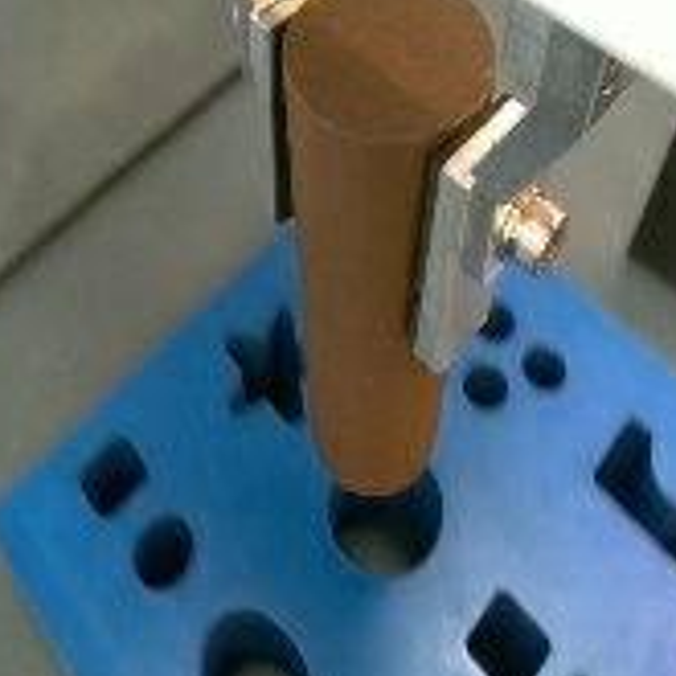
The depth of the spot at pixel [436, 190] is twelve centimetres.
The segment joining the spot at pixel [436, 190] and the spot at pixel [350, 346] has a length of four centimetres.
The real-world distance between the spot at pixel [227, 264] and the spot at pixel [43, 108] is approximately twelve centimetres.
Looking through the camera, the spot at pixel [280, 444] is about twenty-five centimetres away.
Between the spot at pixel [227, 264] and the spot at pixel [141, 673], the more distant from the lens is the spot at pixel [227, 264].
